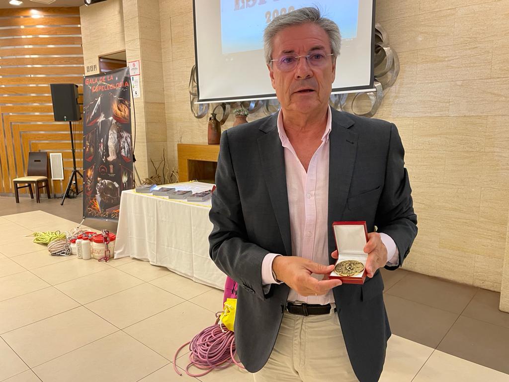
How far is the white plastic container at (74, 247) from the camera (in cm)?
423.0
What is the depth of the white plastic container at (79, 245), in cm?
405.1
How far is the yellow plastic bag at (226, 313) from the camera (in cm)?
233.2
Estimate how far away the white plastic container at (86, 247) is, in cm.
403.1
